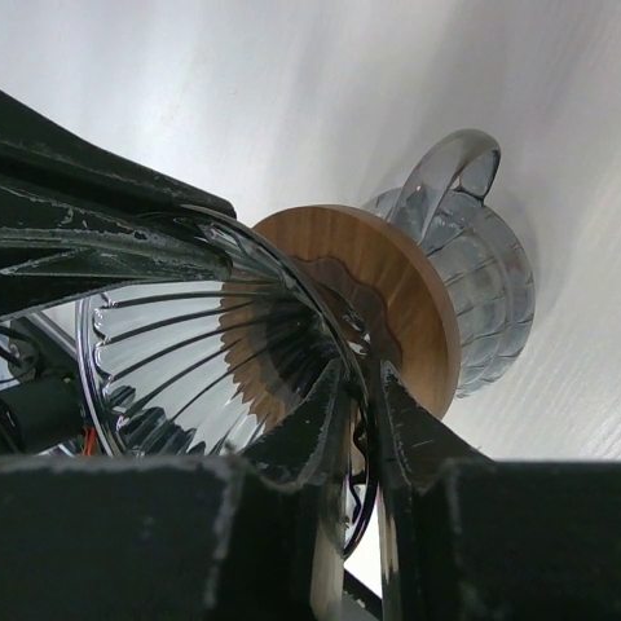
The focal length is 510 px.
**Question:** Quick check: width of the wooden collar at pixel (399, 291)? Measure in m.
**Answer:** roughly 0.029 m

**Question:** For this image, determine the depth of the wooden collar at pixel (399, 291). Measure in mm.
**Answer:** roughly 160 mm

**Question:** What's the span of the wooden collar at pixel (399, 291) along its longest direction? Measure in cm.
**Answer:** roughly 7.3 cm

